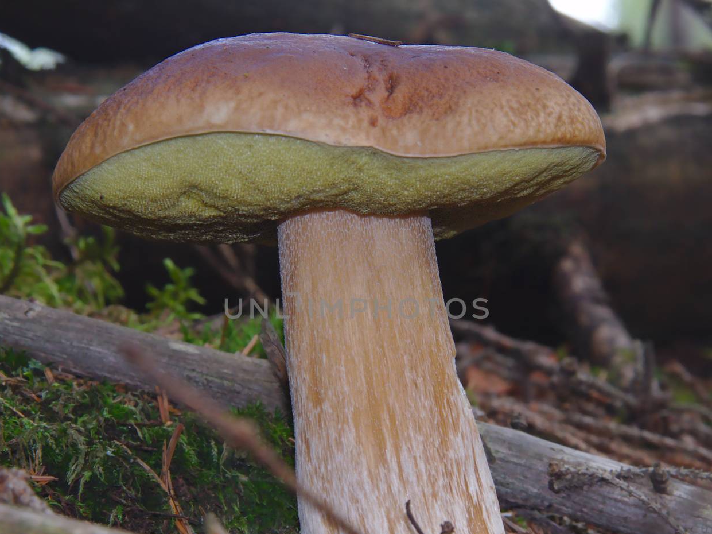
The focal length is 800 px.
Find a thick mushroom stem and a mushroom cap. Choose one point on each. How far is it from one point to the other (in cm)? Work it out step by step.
Thick mushroom stem: pixel (380, 398), depth: about 22.2 cm
Mushroom cap: pixel (323, 139), depth: about 18.7 cm
Difference in the image plane: about 6.6 cm
Depth difference = 22.2 - 18.7 = 3.5 cm
Distance = sqrt(difference in the image plane^2 + depth difference^2) = sqrt(6.6^2 + 3.5^2) = 7.5 cm
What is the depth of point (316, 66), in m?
0.200
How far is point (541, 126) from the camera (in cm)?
19.9
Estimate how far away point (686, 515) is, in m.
0.233
